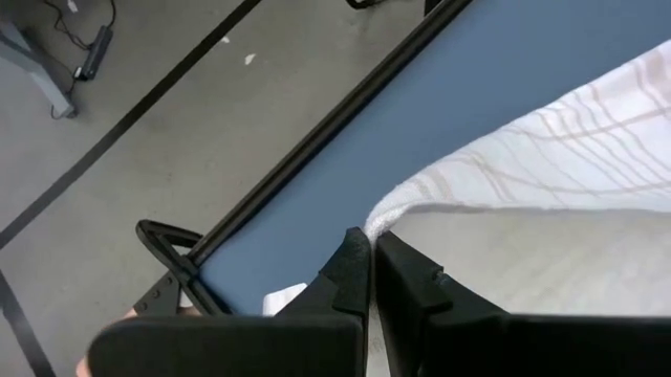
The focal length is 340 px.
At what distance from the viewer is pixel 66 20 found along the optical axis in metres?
1.791

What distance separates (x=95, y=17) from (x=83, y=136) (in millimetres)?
682

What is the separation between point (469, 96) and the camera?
1.310 feet

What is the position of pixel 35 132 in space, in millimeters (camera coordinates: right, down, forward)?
(-1485, -291, 1644)

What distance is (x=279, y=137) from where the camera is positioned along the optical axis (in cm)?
137.4

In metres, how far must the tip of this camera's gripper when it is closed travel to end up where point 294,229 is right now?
0.293

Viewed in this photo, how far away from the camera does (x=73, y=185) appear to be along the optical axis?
1.525 metres

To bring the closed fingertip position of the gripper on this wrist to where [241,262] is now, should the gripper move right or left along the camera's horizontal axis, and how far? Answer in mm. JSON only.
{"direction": "left", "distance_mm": 123}

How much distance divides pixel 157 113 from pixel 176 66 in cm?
24.4

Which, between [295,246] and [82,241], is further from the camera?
[82,241]

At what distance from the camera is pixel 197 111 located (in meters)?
1.495

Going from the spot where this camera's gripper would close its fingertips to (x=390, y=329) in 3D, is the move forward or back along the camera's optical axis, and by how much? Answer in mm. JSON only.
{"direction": "back", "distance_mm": 27}

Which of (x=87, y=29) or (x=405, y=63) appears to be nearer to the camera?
(x=405, y=63)

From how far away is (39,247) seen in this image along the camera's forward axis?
148.0 cm

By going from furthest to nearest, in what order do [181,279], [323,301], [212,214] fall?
[212,214] → [181,279] → [323,301]

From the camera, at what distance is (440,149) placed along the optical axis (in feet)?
1.278

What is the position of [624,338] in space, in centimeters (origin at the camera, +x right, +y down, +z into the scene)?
(2.9, 1.5, 3.5)

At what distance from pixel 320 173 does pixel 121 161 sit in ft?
4.790

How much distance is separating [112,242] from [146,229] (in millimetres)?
1272

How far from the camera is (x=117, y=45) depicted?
1684 mm

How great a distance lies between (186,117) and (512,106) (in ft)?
4.706

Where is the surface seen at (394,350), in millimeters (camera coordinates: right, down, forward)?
(13, 37, 79)

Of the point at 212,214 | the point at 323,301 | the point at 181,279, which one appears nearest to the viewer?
the point at 323,301

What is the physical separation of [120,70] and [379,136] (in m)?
1.748

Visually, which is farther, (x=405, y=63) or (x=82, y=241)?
(x=82, y=241)

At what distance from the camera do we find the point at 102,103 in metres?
1.613

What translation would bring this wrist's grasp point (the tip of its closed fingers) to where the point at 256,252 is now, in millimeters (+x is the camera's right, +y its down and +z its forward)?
(-106, 52, 286)
